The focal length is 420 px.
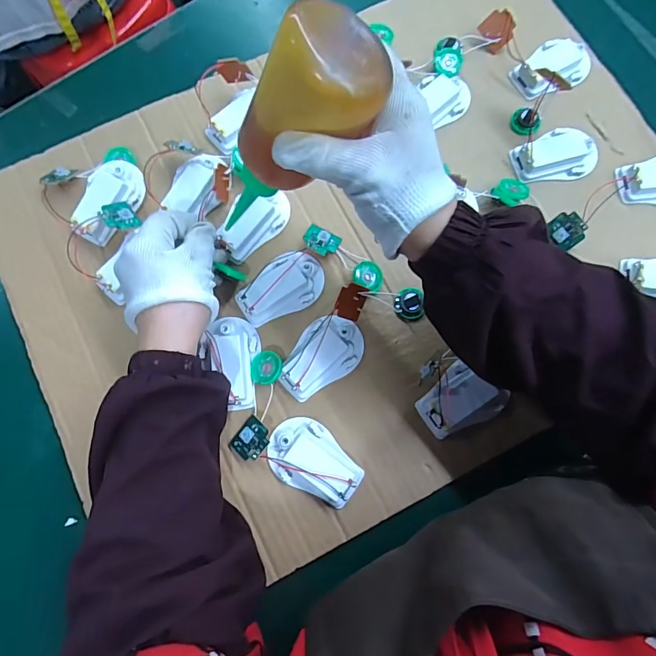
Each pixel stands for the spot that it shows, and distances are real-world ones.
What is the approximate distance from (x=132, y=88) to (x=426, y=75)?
0.302 m

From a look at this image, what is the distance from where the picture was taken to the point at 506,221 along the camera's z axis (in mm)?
237

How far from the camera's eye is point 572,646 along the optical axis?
0.570 ft

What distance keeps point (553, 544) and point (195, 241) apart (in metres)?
0.309

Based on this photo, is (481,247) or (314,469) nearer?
(481,247)

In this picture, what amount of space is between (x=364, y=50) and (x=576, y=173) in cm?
27.7

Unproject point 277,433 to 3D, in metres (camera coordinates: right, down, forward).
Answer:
(-0.043, 0.088, 0.350)

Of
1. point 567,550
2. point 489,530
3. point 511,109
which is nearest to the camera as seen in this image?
point 567,550

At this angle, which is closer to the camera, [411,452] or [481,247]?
[481,247]

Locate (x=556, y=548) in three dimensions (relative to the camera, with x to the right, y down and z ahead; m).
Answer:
(0.114, 0.110, 0.208)

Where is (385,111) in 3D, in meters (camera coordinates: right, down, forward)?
(0.032, -0.122, 0.235)

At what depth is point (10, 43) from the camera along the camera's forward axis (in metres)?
0.666

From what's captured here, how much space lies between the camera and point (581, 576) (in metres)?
0.193

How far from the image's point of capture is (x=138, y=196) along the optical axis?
39.1 cm

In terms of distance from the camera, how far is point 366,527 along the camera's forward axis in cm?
33.9

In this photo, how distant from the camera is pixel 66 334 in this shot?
0.375 meters

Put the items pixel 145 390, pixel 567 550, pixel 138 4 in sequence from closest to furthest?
pixel 567 550, pixel 145 390, pixel 138 4

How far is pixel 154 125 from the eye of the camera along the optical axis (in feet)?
1.362

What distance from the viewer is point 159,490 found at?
27.3cm

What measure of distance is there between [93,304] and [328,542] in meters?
0.294

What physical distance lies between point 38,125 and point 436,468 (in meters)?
0.509

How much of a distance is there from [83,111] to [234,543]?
0.440 metres

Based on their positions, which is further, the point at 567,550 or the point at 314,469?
the point at 314,469
